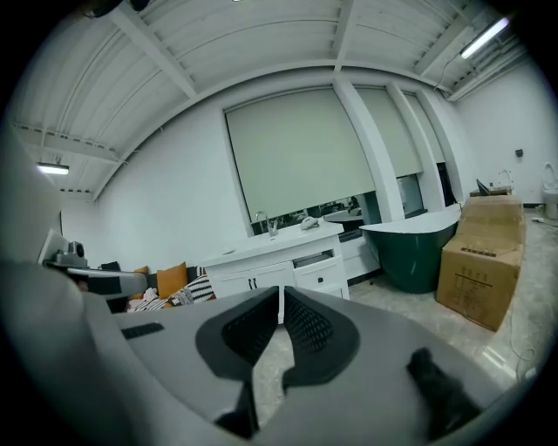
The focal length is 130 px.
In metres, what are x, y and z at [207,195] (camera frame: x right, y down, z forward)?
(-0.834, -0.303, 1.360)

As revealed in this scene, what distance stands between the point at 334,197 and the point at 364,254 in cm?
72.7

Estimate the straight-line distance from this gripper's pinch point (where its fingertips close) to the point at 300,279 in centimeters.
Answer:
69.1

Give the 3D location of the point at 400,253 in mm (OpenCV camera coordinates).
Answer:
(901, 239, 775)

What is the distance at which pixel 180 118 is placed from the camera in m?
1.346

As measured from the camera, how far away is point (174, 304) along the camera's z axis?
31.16 inches

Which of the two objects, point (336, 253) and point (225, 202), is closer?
point (336, 253)

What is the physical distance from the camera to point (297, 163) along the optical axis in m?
1.458

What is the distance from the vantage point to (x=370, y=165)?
4.443ft

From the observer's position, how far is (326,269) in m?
0.724

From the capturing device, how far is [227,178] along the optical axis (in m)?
1.334

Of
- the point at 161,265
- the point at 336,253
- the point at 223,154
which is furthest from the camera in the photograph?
the point at 161,265

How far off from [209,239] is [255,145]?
1.252 m

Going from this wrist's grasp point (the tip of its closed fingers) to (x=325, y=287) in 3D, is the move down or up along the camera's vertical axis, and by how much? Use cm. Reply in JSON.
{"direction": "down", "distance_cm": 34.6}

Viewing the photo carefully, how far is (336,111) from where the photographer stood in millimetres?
1377

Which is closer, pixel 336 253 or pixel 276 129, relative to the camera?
pixel 336 253

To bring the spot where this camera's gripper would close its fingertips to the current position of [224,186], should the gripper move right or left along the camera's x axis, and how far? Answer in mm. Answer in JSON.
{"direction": "left", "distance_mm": 606}

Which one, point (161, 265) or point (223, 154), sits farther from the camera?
point (161, 265)

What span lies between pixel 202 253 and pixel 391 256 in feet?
6.227

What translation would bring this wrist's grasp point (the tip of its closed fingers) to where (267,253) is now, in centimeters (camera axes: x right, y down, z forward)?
(-8.4, 15.2, 75.0)

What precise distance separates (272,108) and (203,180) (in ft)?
4.272

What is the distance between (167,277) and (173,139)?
73.24 inches

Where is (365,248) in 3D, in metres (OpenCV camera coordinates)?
(0.916, 0.286, 1.266)

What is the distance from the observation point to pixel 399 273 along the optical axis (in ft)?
2.735

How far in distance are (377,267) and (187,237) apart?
2.275 metres

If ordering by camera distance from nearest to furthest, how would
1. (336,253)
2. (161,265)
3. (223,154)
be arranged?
(336,253)
(223,154)
(161,265)

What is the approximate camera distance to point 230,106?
4.703ft
